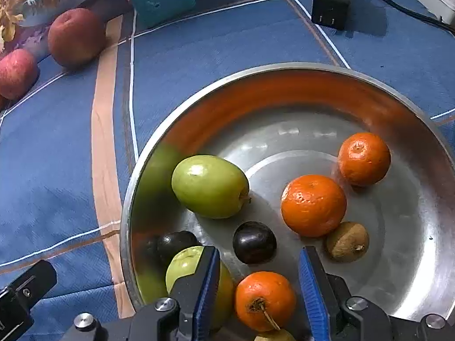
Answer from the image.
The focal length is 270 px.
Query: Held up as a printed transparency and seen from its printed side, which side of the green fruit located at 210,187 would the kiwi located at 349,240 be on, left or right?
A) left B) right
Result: B
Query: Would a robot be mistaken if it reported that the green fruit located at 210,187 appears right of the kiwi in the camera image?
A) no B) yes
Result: B
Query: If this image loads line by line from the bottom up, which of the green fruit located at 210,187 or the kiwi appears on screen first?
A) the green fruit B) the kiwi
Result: B
